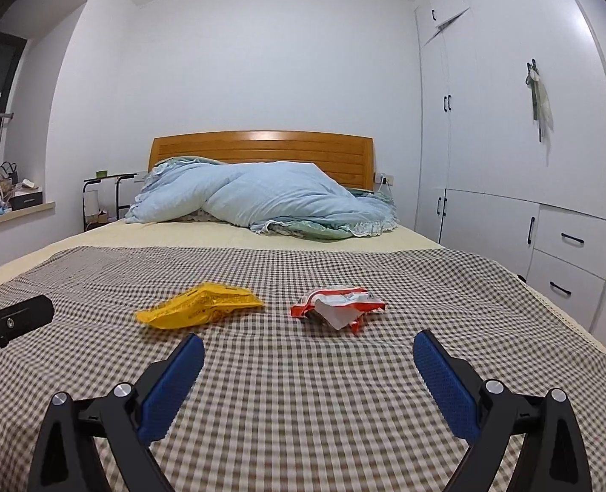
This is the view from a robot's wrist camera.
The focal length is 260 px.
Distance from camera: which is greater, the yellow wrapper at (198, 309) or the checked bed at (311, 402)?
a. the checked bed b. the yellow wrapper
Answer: b. the yellow wrapper
